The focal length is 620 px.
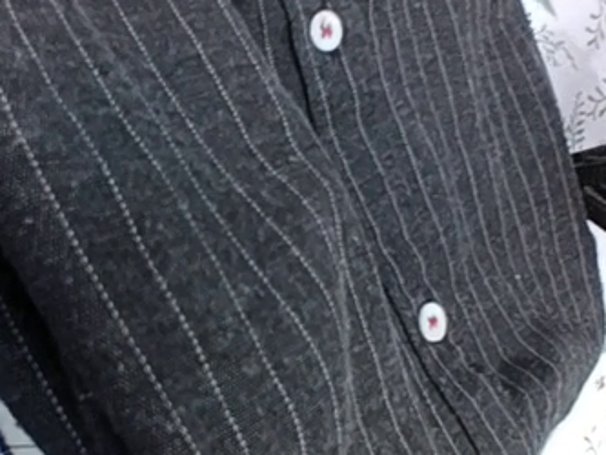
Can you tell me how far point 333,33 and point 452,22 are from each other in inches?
2.34

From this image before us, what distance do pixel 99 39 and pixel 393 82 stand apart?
0.106 meters

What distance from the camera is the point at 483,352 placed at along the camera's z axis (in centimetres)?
20.9

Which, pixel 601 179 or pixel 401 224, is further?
pixel 601 179

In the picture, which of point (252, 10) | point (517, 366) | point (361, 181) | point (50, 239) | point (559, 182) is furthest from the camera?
point (559, 182)

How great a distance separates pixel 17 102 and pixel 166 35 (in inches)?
1.89

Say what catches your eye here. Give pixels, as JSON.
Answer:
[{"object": "cloth", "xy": [212, 195]}]

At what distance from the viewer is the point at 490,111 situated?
0.229m

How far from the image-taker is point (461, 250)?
21.2 cm

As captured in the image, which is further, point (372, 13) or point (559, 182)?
point (559, 182)

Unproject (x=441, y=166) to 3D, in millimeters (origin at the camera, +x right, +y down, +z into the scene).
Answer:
(48, -21, 209)

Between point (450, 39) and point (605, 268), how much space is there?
6.81 inches

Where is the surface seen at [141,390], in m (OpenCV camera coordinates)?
(-0.025, 0.025, 0.092)

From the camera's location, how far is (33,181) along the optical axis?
9.3 centimetres

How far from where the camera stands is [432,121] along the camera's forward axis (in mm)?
208

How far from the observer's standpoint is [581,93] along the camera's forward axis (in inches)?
12.11

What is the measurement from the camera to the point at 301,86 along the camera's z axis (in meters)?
0.176

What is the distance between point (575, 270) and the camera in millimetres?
256
